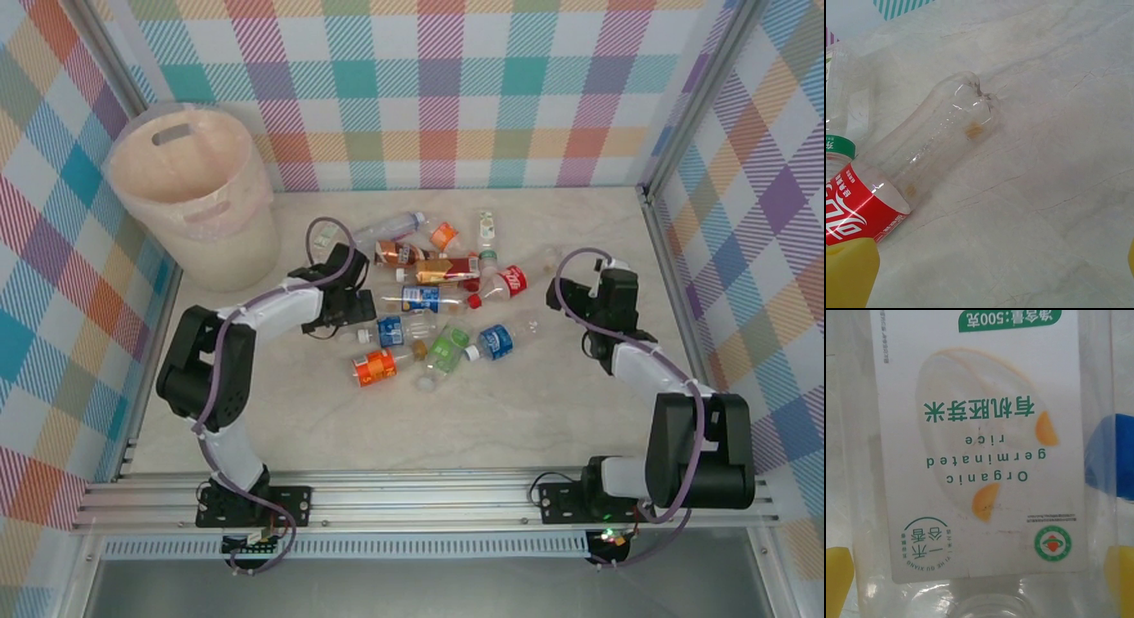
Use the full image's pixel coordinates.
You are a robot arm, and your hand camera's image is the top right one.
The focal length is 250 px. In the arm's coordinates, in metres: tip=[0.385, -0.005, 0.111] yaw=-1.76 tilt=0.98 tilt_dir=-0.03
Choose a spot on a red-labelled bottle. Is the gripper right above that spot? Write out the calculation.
Red-labelled bottle: at (853, 208)
Spot straight below the gripper: (1037, 270)
Offset right in the image: about -0.116 m
Offset up in the image: about 0.038 m
Image right, in the arm's axes = (cos(yaw), sin(yaw)) = (cos(-1.76), sin(-1.76)) = (-0.188, -0.982)
Image up, in the arm's axes = (-sin(yaw), cos(yaw)) = (0.982, -0.188)
Move = offset right * image right + offset up * image up = -0.116 * (-0.188, -0.982) + 0.038 * (0.982, -0.188) = (0.059, 0.107) m
New position = tip + move = (0.385, -0.005) + (0.059, 0.107) = (0.444, 0.102) m
Length of the move = sqrt(0.059^2 + 0.107^2) = 0.122 m
Lined up (within 0.02 m)? 0.122 >= 0.02, so no
